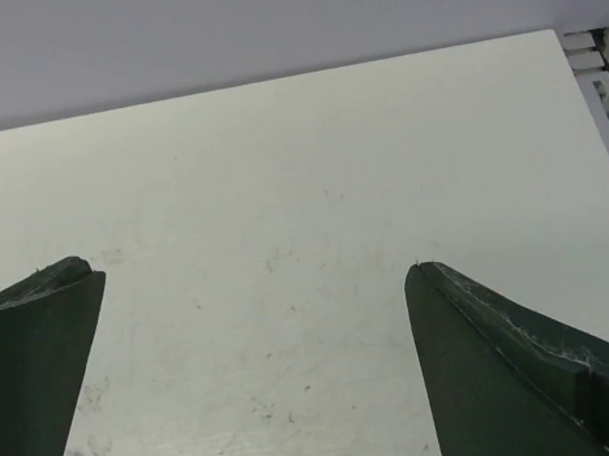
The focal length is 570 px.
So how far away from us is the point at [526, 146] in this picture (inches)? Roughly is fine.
23 inches
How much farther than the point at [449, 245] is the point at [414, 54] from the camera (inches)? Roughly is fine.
5 inches
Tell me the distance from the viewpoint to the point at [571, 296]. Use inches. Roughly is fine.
20 inches
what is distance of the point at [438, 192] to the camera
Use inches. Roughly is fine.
23 inches
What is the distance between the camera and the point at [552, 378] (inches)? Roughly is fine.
3 inches
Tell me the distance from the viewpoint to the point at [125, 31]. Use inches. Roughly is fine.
23 inches
